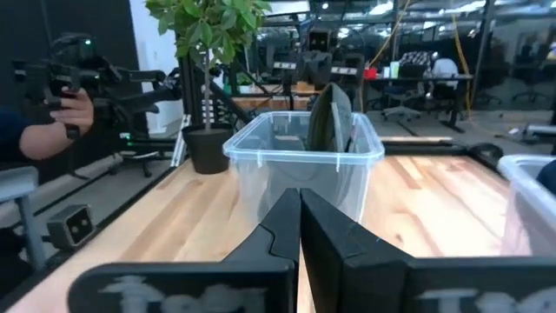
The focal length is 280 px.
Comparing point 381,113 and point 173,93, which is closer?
point 173,93

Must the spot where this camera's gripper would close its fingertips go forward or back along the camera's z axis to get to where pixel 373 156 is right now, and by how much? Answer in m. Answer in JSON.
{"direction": "forward", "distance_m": 0.187}

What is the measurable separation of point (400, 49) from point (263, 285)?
4.954m

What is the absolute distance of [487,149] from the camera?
70.8 centimetres

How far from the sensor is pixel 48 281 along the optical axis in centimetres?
33.5

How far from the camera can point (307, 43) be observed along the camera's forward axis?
0.598m

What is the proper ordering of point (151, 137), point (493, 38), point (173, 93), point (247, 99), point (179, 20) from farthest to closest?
point (493, 38)
point (247, 99)
point (173, 93)
point (151, 137)
point (179, 20)

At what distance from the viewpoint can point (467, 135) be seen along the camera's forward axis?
411.4 cm

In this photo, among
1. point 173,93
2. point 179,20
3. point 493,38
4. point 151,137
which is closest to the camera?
point 179,20

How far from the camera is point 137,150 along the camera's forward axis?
84.7cm

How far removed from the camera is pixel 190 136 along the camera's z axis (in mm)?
612

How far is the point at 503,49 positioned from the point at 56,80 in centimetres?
557.7

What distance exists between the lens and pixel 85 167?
2.931m

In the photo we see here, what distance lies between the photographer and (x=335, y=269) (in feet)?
0.209

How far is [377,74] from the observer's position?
4.340 meters

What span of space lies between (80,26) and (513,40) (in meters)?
5.709

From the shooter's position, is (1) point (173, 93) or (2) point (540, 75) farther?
(2) point (540, 75)

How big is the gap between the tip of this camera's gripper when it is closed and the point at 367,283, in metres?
0.061

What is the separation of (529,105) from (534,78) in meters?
0.426

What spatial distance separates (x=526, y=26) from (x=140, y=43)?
5375mm

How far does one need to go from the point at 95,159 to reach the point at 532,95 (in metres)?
6.257

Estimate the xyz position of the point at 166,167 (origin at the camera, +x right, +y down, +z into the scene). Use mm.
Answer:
(-269, 25, 687)

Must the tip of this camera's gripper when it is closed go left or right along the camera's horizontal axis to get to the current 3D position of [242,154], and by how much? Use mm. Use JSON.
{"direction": "left", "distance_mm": 49}

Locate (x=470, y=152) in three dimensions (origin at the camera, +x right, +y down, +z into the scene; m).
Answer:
(0.501, -0.011, 0.727)

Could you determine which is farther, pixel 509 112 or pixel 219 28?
pixel 509 112

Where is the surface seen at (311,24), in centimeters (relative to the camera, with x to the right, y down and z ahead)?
(7.2, -28.0, 59.7)

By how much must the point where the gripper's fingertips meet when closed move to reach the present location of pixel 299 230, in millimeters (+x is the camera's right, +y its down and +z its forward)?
(-5, 1, -36)
